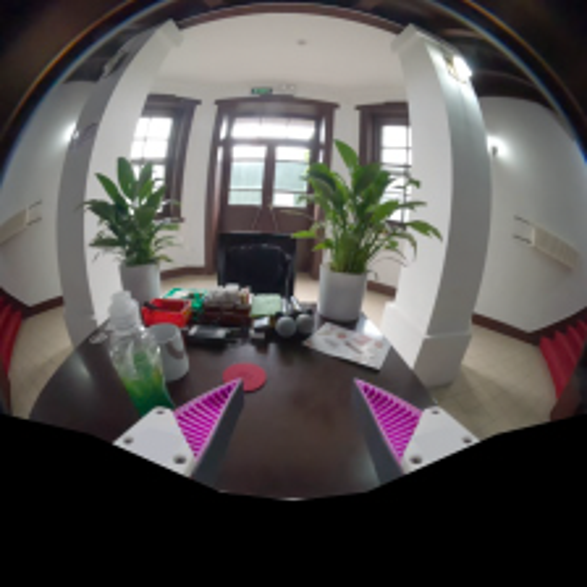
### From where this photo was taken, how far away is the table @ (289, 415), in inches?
around 13.8 in

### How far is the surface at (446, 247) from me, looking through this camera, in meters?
around 0.970 m

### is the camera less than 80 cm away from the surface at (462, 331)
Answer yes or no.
no

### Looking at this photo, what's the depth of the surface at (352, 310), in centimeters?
around 70.4 cm

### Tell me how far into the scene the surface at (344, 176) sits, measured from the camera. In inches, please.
around 119.6 in

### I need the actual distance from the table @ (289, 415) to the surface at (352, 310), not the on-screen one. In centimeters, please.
around 42.9 cm

